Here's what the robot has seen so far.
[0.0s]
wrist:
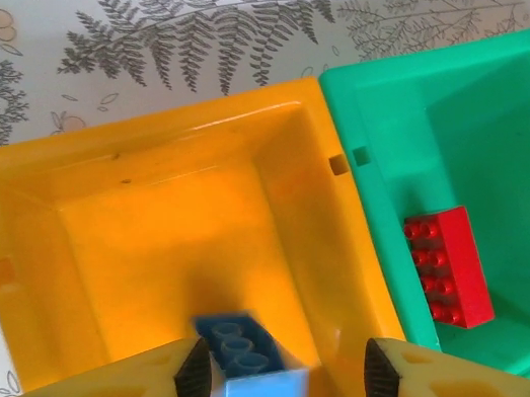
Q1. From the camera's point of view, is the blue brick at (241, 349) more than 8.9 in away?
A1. no

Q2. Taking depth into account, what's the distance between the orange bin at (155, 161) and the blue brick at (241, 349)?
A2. 3.2 in

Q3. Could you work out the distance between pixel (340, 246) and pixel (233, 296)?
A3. 2.9 in

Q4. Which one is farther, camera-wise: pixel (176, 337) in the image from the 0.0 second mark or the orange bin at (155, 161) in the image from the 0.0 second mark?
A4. pixel (176, 337) in the image from the 0.0 second mark

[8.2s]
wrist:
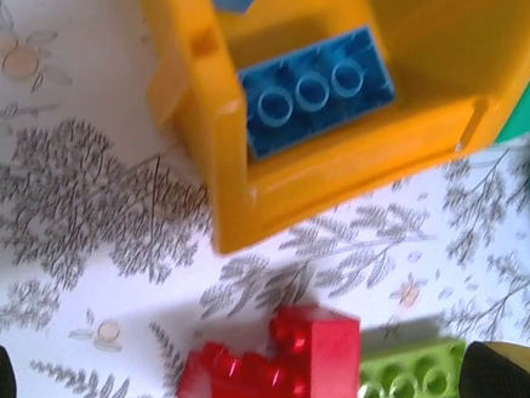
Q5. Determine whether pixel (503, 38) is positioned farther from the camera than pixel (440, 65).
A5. no

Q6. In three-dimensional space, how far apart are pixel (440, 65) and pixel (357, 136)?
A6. 2.3 in

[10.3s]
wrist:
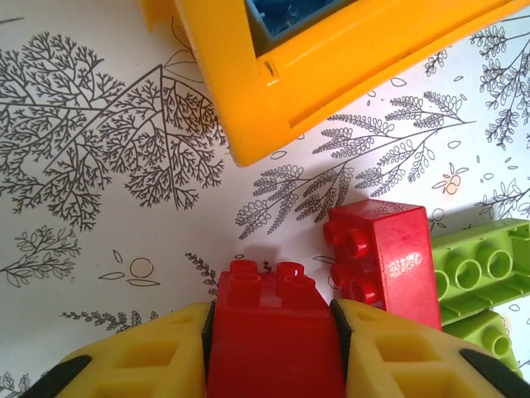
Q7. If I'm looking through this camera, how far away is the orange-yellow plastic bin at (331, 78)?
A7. 3.2 in

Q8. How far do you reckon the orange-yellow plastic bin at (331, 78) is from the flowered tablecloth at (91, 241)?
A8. 3.5 in

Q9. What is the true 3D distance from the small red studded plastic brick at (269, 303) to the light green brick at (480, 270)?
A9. 3.8 in

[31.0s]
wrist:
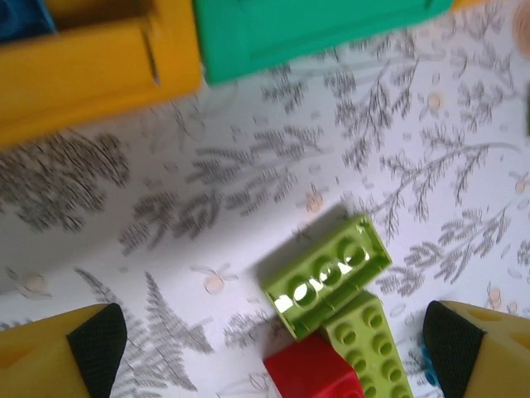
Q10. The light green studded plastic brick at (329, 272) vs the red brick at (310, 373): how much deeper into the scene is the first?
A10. 0.9 in

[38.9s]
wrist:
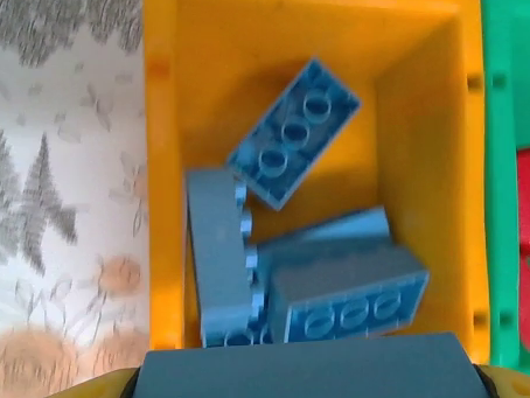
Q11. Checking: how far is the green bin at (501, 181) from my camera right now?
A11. 6.4 in

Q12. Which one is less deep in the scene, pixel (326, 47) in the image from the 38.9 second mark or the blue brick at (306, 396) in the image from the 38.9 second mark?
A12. the blue brick at (306, 396) in the image from the 38.9 second mark

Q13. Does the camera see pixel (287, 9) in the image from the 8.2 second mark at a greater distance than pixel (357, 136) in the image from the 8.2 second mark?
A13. yes

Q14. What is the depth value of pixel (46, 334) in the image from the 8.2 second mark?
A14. 6.4 in

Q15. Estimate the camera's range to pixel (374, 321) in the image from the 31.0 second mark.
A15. 6.2 in

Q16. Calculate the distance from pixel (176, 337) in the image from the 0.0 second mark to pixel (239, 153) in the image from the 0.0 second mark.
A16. 3.8 in

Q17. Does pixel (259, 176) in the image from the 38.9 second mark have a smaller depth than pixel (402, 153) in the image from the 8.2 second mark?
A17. no

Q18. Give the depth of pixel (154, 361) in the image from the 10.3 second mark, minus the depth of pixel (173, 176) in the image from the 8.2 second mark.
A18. -4.4 in

